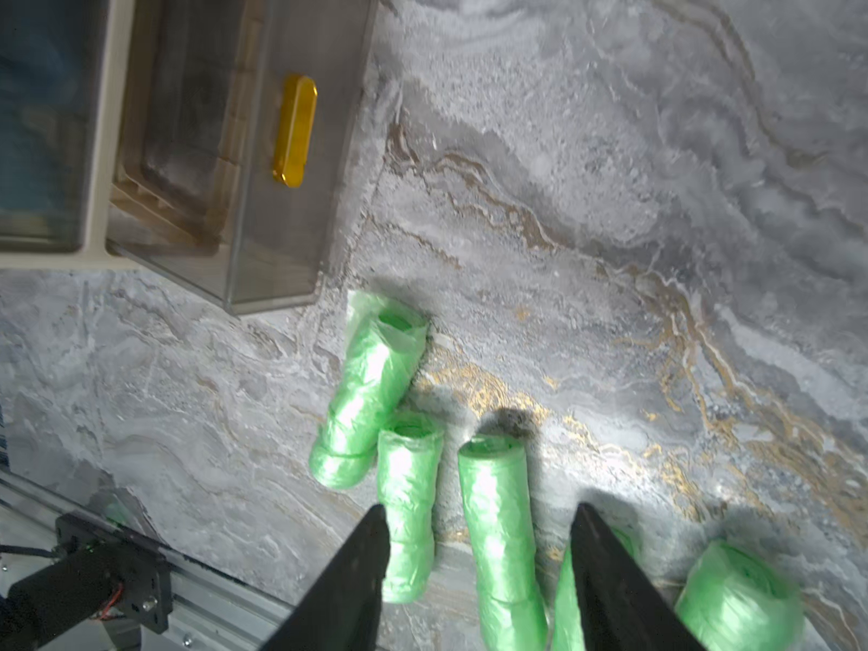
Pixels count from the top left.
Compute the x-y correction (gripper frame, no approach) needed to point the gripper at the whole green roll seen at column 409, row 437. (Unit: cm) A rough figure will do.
It's 4 cm left and 6 cm down.
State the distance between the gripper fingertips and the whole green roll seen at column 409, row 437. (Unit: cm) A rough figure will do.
The gap is 12 cm.
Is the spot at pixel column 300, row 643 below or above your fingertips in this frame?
The spot at pixel column 300, row 643 appears below the fingertips in the frame.
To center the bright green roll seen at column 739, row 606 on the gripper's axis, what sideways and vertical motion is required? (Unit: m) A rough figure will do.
You'd move 0.10 m right and 0.08 m down.
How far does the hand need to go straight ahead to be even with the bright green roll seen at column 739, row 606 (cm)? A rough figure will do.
Estimated 2 cm.
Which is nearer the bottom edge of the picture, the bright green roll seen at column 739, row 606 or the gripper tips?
The bright green roll seen at column 739, row 606 is nearer the bottom of the picture than the gripper tips.
